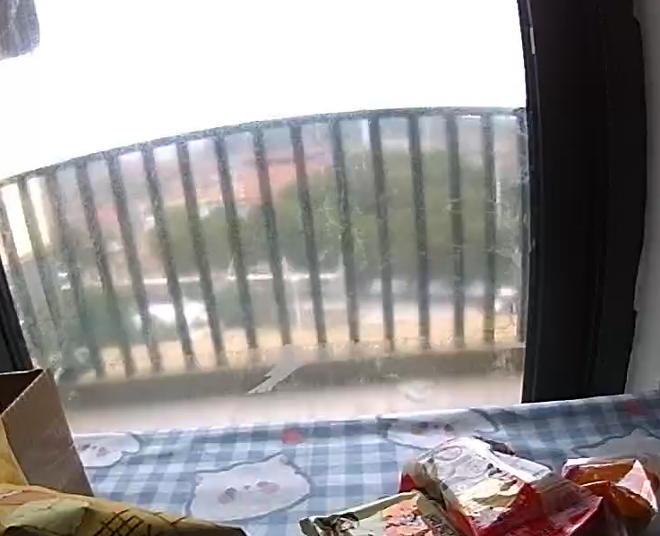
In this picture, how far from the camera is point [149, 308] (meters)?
Estimated at 0.724 m.
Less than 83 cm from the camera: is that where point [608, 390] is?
yes
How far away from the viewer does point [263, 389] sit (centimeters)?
Looks like 75.2 cm.
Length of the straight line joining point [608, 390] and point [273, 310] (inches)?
I'd say 17.9 in.
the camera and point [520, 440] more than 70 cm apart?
no
